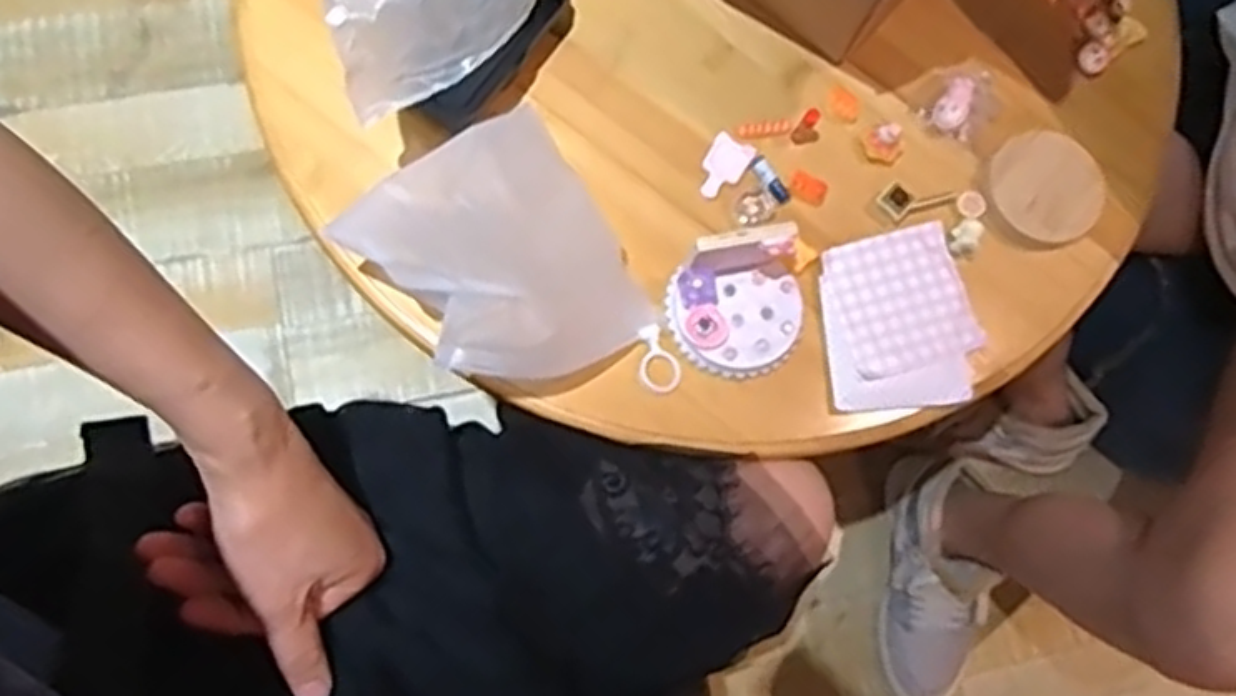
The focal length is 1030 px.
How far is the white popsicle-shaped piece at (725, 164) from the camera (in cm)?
59.3
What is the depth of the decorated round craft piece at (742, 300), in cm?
54.7
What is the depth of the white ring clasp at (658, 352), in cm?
56.5
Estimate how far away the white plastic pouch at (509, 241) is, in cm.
53.9
